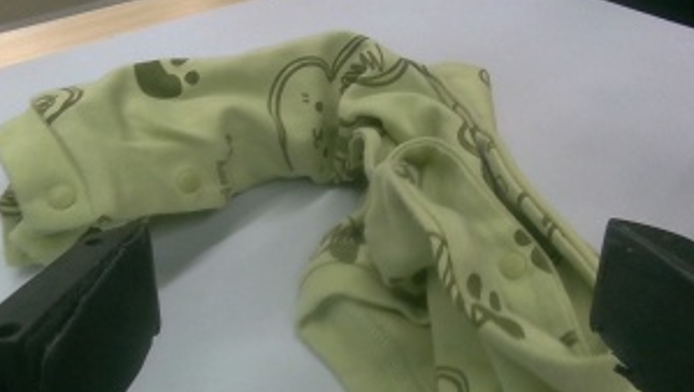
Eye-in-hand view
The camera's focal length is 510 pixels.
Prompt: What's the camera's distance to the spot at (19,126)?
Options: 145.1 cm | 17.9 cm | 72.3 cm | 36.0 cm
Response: 17.9 cm

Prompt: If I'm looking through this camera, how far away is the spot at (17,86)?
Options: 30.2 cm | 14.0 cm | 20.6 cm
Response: 30.2 cm

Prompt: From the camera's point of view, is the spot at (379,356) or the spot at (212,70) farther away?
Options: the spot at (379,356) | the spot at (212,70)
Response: the spot at (212,70)

